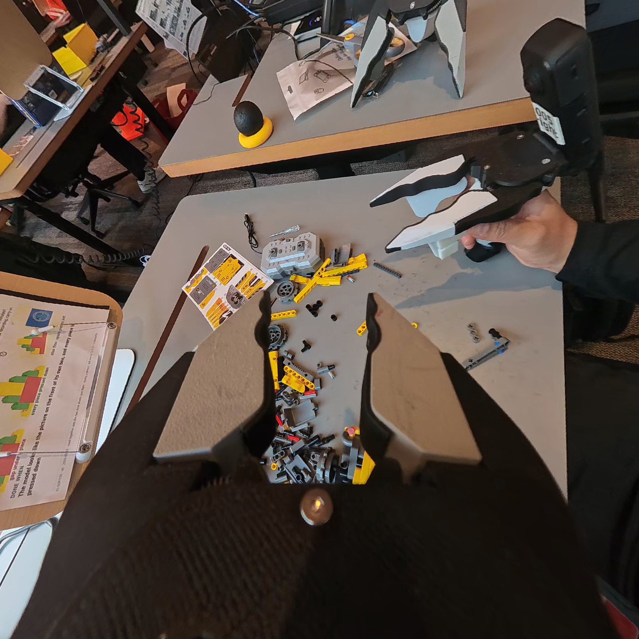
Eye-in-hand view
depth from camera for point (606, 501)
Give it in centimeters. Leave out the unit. 30.2
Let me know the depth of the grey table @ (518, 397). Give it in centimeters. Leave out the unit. 28.0
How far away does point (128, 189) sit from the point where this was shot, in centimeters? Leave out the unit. 234.8
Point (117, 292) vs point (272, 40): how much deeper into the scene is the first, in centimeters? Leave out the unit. 113.3
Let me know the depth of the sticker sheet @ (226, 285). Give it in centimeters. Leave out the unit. 50.0
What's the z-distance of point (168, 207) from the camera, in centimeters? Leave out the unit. 197.9
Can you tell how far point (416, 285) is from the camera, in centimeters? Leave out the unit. 36.8
